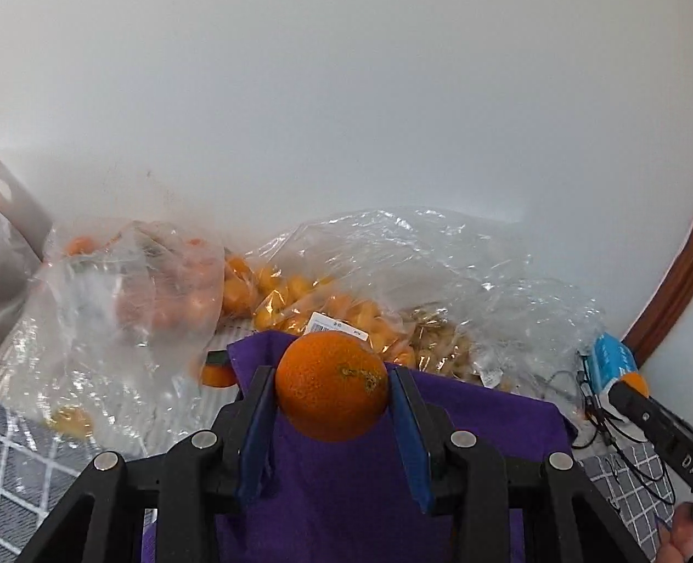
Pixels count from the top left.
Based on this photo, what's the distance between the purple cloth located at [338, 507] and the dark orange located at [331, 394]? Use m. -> About 0.163 m.
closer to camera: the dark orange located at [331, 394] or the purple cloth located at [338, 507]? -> The dark orange.
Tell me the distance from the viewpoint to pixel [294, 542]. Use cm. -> About 17.0 cm.
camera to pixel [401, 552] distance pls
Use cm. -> About 18.1 cm.
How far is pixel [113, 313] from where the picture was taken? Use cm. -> About 21.2 cm.
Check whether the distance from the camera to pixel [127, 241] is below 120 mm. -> No.
